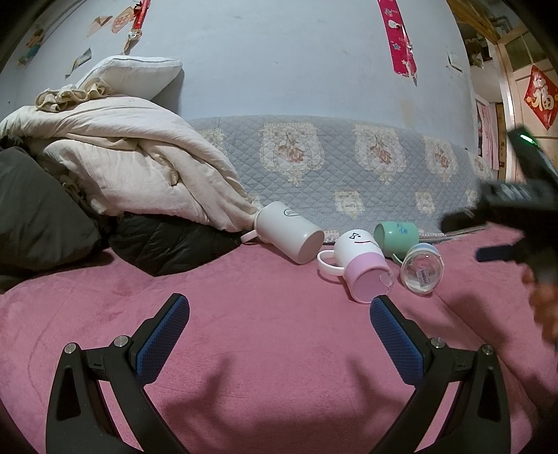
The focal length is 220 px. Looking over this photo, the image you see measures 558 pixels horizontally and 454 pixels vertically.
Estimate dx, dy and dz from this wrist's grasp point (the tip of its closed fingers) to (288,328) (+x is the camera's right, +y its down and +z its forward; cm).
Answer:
(1.1, 6.6, 8.1)

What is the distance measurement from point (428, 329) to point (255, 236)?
363mm

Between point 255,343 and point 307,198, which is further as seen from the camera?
point 307,198

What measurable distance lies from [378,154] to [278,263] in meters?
0.490

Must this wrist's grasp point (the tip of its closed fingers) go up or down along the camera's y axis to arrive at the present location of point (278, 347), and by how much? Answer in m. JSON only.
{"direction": "down", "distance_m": 0.074}

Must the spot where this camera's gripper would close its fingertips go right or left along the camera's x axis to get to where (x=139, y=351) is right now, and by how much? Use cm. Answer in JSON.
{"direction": "left", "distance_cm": 5.1}

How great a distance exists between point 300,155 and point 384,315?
22.75 inches

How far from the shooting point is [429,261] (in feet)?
0.953

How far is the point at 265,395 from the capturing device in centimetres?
12.9

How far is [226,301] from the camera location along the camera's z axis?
0.822ft

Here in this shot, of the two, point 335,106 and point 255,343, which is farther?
point 335,106

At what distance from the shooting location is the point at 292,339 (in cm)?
19.5

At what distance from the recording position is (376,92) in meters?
0.620

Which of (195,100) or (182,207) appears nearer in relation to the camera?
(182,207)

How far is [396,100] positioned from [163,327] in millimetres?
935

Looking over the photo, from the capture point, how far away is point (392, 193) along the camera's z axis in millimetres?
598

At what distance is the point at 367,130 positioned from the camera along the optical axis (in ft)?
1.939

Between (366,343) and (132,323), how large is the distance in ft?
0.869

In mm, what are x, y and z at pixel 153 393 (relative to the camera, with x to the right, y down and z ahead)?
(-97, 125, 112)

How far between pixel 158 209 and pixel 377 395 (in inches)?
14.24

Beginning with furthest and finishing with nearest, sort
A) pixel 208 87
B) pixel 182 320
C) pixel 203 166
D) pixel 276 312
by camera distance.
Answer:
pixel 208 87 → pixel 203 166 → pixel 276 312 → pixel 182 320

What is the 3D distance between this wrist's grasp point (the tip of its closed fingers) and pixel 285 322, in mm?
111

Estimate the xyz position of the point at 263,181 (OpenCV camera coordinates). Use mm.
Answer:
(-42, -148, 604)

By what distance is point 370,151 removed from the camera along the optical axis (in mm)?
596

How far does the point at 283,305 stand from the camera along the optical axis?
10.03 inches

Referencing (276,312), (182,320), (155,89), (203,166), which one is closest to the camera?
(182,320)

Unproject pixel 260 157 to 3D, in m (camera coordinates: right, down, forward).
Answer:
(-0.050, -0.221, 0.600)
